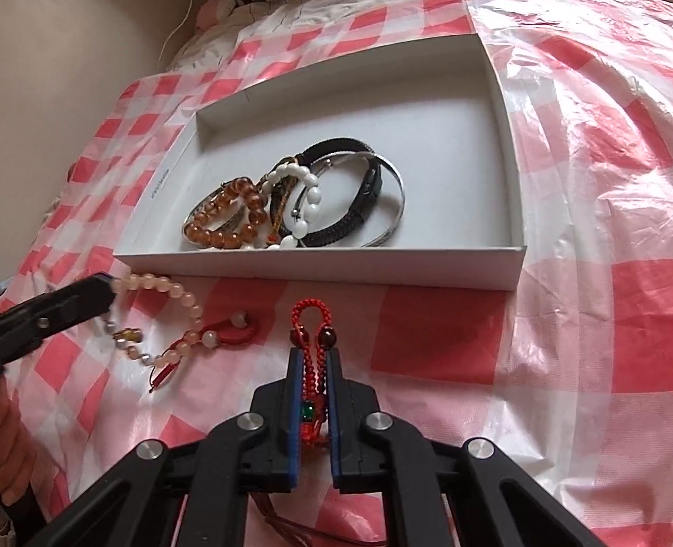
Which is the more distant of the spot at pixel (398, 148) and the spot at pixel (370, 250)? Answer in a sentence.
The spot at pixel (398, 148) is further.
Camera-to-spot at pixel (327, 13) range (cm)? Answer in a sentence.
I'd estimate 45.3 cm.
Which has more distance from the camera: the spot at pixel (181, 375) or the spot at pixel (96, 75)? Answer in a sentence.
The spot at pixel (96, 75) is farther.
